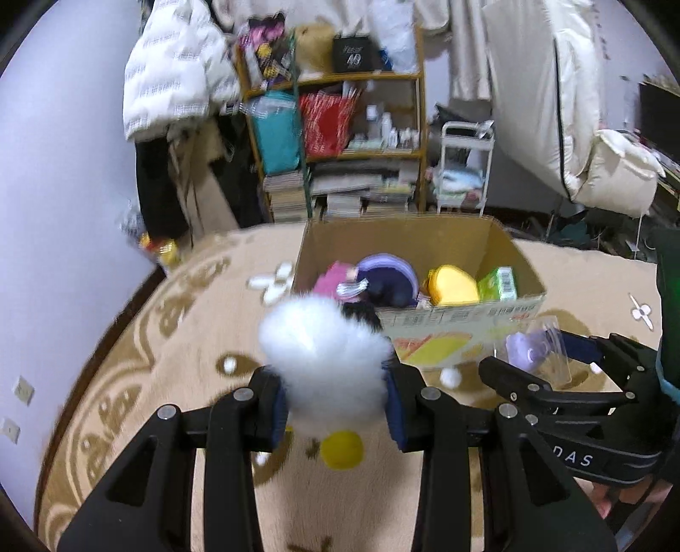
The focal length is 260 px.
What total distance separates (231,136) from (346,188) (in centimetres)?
58.6

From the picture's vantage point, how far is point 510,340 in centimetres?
15.0

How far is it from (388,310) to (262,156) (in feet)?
3.15

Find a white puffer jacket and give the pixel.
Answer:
(169,76)

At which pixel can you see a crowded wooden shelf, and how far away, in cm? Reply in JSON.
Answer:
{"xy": [368, 155], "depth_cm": 94.1}

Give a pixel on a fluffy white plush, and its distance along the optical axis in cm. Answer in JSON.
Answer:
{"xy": [322, 339], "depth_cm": 8.6}

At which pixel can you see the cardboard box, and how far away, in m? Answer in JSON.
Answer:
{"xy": [450, 316], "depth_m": 0.200}

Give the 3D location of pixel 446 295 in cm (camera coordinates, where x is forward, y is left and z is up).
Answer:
(28.1, -12.5, -2.1)

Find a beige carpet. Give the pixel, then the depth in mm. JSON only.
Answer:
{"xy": [169, 339], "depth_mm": 315}

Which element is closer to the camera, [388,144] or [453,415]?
[453,415]

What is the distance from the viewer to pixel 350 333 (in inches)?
3.51

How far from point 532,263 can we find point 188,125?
44.58 inches

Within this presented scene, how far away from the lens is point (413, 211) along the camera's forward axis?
109.6cm

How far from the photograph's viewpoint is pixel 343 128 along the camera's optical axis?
0.89 m

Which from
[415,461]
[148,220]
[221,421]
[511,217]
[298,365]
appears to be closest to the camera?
[221,421]

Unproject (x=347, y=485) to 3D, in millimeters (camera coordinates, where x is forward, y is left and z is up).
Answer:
(185, -11, -191)

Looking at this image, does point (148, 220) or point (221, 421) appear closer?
point (221, 421)

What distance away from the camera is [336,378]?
0.08m

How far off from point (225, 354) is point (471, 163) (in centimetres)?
118.3

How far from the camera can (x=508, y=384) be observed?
0.11 m

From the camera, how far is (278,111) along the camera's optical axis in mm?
799

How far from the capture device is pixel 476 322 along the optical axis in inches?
8.15

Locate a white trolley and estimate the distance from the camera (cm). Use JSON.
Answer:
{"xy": [465, 169], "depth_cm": 90.4}
